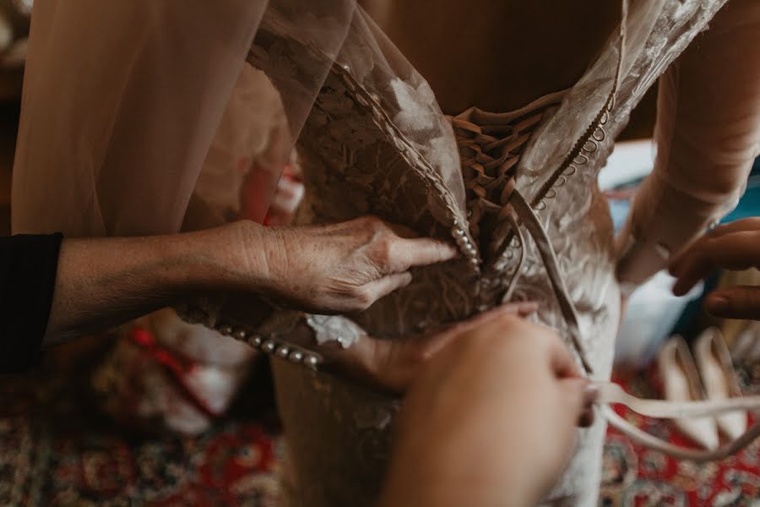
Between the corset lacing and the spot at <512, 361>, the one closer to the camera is the spot at <512, 361>.
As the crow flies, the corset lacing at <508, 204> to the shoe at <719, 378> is 42.3 in.
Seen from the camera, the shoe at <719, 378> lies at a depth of 64.6 in.
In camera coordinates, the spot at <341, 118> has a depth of 26.7 in.
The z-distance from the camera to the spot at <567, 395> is 24.3 in.
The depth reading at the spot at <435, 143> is 26.6 in.
